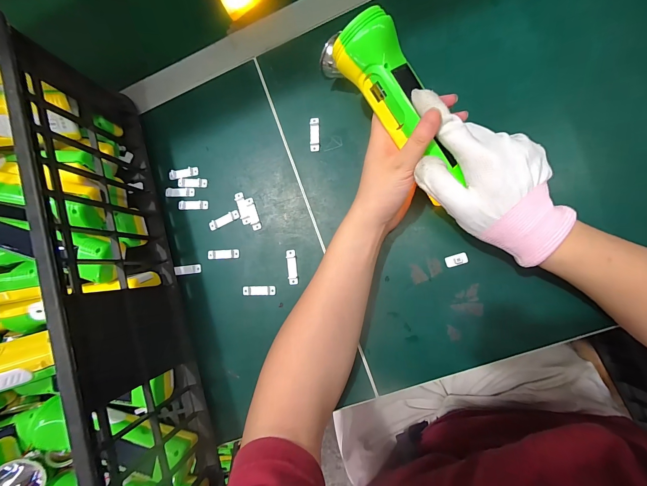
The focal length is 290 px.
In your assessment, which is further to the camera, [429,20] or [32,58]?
[429,20]

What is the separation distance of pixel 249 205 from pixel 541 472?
0.338 meters

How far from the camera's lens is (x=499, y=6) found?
0.294m

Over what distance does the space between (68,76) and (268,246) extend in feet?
0.837

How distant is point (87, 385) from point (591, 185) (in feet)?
1.517

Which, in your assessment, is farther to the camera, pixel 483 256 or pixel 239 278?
pixel 239 278

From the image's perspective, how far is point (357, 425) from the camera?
40.2cm

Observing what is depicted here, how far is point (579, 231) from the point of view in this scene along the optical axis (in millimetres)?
223

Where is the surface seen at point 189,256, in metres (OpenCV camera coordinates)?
(-0.157, 0.016, 0.340)

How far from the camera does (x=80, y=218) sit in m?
0.266

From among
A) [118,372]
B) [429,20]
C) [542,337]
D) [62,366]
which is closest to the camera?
[62,366]

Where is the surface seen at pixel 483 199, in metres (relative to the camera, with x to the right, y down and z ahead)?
(0.121, -0.033, 0.220)

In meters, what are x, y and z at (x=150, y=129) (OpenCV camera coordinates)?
(-0.209, -0.137, 0.351)

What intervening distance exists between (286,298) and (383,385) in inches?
5.22

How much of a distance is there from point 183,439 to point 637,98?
1.813 feet

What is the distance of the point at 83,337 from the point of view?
0.708ft

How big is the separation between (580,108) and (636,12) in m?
0.099

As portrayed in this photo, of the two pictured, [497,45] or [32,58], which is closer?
[32,58]

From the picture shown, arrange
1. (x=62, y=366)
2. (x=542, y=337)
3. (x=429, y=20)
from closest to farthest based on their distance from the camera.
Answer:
(x=62, y=366)
(x=542, y=337)
(x=429, y=20)

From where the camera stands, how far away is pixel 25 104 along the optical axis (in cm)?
22.9

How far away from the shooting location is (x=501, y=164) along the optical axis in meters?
0.214

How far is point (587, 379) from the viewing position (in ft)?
1.196

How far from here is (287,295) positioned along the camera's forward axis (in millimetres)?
314
